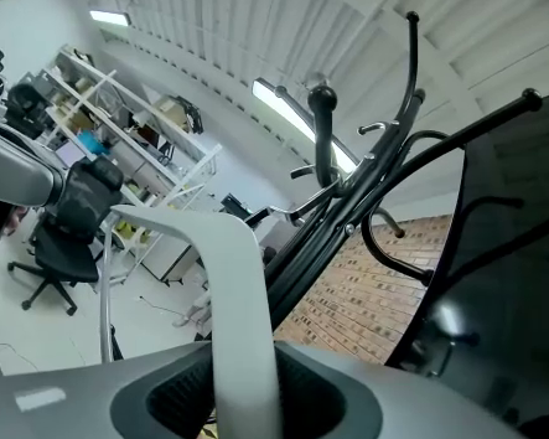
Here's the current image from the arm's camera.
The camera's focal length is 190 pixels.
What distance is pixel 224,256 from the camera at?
10.7 centimeters.
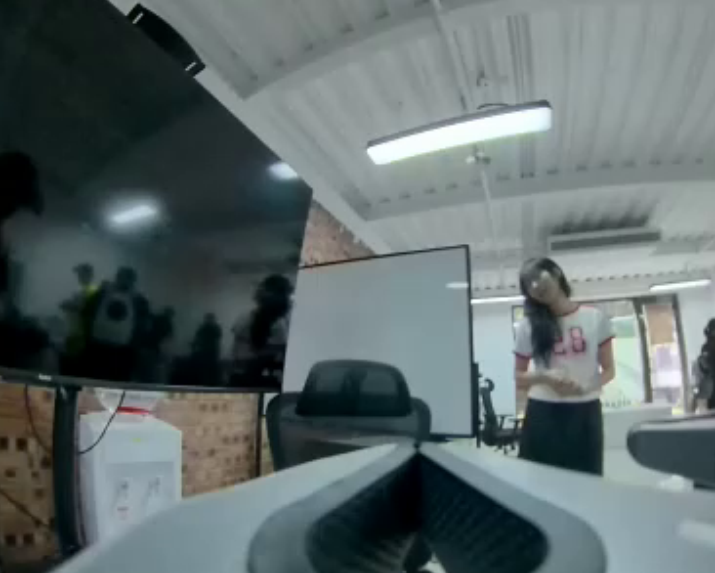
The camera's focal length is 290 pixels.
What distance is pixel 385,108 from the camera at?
182.2 centimeters.
